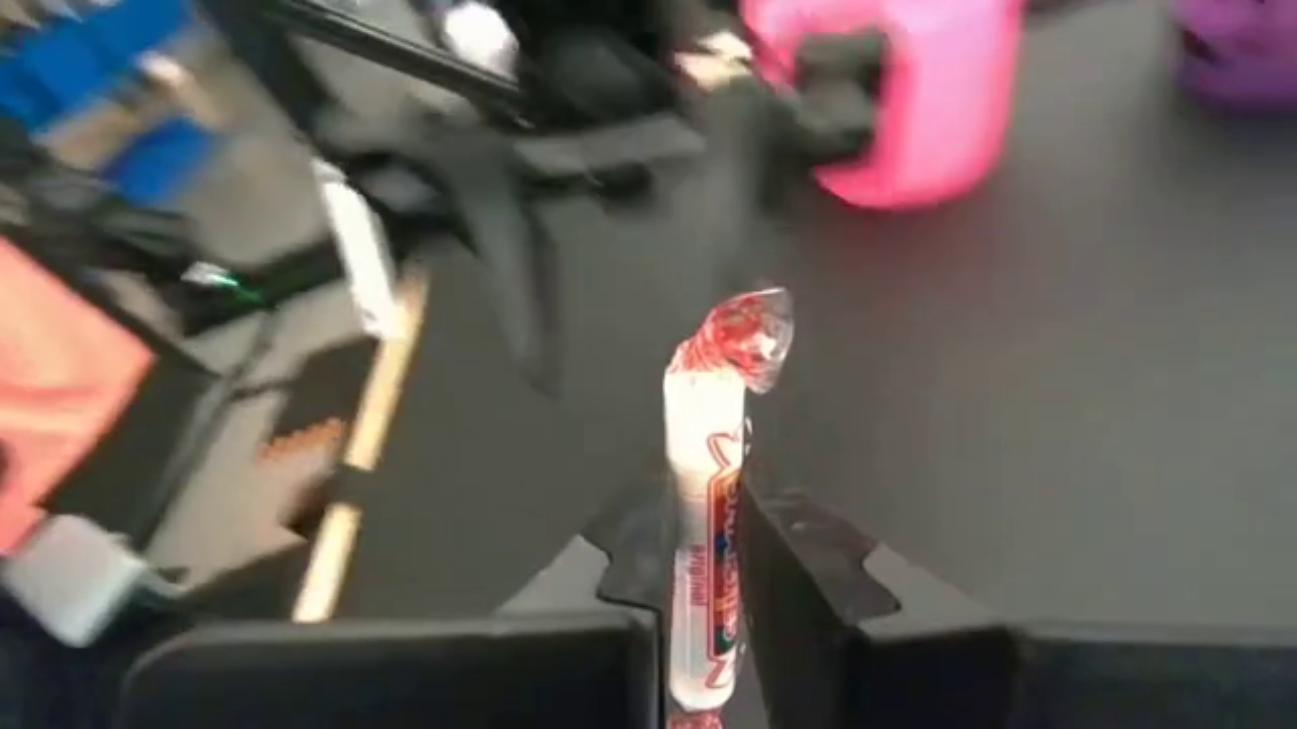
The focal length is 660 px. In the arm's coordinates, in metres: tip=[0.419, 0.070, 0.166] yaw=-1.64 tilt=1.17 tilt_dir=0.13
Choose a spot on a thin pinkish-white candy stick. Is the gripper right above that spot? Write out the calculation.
Thin pinkish-white candy stick: pixel (708, 466)
Spot straight below the gripper: (715, 480)
Gap right in the image ≈ 0.002 m
Gap up in the image ≈ -0.004 m
Image right, in the arm's axes = (cos(yaw), sin(yaw)) = (cos(-1.64), sin(-1.64)) = (-0.069, -0.998)
Image up, in the arm's axes = (-sin(yaw), cos(yaw)) = (0.998, -0.069)
Move = gap right × image right + gap up × image up = 0.002 × (-0.069, -0.998) + (-0.004) × (0.998, -0.069) = (-0.004, -0.002) m
Target = tip + move = (0.419, 0.070) + (-0.004, -0.002) = (0.415, 0.068) m
Length of the move = √((-0.004)² + (-0.002)²) = 0.004 m
Lined up (within 0.02 m)? 0.004 < 0.02, so yes
